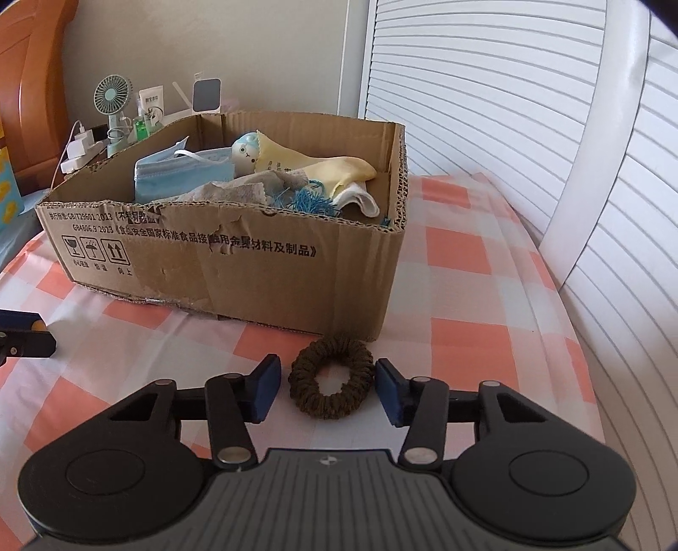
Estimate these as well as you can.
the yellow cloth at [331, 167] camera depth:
10.9 inches.
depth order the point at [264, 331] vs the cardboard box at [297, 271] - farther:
The point at [264, 331].
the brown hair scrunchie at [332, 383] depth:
6.1 inches.
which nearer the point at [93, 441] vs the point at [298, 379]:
The point at [93, 441].
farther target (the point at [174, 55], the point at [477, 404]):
The point at [174, 55].
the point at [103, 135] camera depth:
24.0 inches.
